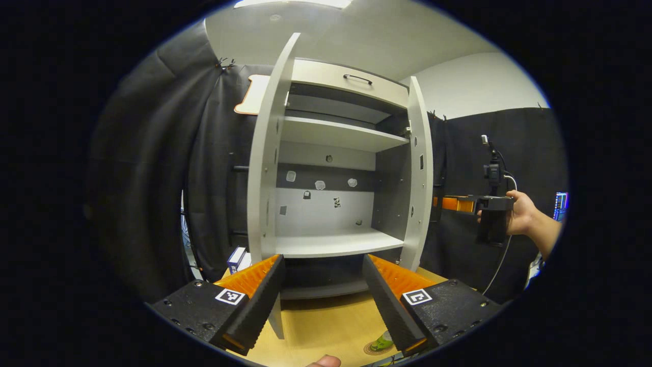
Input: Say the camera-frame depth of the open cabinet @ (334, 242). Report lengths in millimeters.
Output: about 551 millimeters
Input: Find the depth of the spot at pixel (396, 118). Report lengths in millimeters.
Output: about 606 millimeters
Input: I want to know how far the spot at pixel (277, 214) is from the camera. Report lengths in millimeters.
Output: about 719 millimeters
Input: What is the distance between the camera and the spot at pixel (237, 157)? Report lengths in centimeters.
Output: about 66.8 centimeters
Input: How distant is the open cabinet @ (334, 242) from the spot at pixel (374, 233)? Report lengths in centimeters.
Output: about 23.0 centimeters
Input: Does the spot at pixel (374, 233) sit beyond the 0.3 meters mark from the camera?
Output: yep
